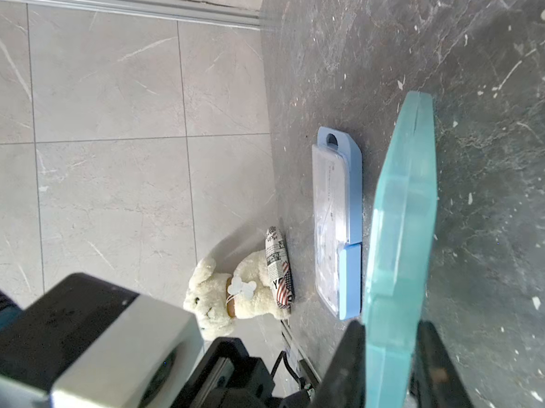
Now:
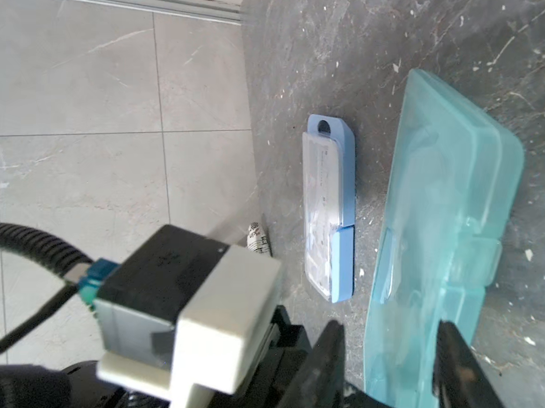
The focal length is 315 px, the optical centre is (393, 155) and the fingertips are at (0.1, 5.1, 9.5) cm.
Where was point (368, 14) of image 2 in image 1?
[373, 27]
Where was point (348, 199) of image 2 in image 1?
[355, 216]
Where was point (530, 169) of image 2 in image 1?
[537, 210]
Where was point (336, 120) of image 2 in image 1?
[343, 134]
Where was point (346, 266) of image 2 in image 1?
[353, 284]
